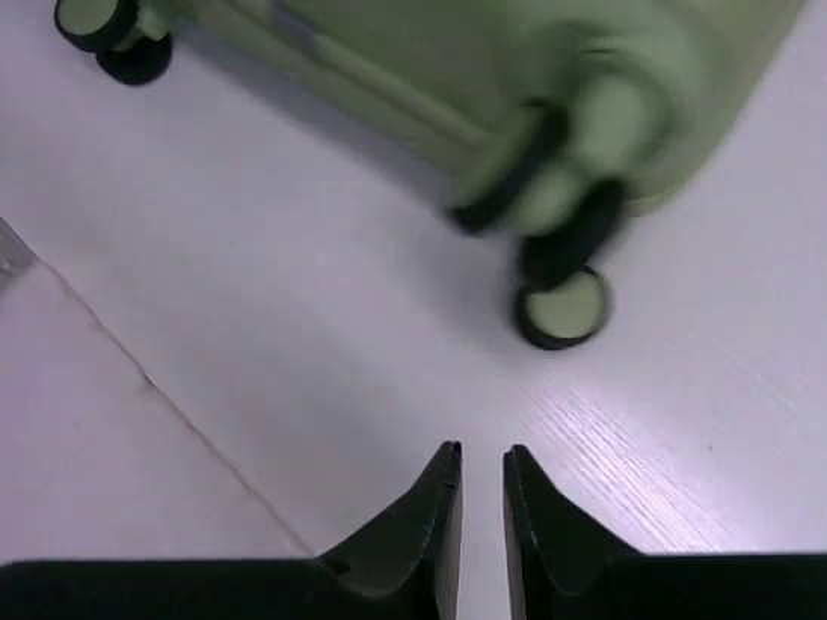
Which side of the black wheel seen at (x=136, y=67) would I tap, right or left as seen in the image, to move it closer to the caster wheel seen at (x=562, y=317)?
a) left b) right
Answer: a) left
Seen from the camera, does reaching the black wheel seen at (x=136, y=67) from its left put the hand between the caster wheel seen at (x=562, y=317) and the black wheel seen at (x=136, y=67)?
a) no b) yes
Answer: a) no
